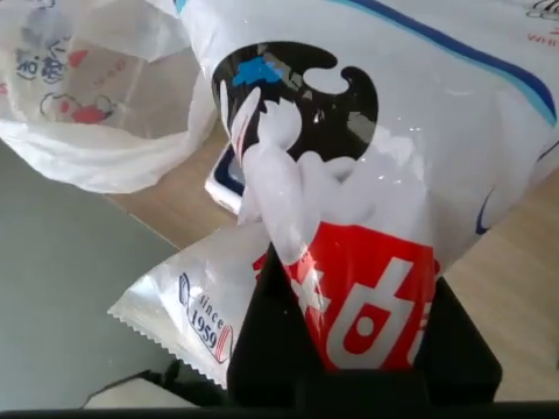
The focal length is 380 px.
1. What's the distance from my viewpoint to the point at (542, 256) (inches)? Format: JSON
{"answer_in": 15.7}
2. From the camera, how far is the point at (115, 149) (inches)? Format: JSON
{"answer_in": 16.1}
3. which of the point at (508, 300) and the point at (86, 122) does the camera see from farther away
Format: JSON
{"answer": "point at (86, 122)"}
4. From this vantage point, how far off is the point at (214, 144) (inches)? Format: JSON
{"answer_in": 19.1}
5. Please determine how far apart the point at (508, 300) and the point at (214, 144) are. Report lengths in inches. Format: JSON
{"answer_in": 15.1}
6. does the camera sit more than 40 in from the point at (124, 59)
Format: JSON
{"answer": false}
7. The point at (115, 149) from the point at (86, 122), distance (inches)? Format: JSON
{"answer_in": 5.6}
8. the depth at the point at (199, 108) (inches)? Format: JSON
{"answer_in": 17.1}
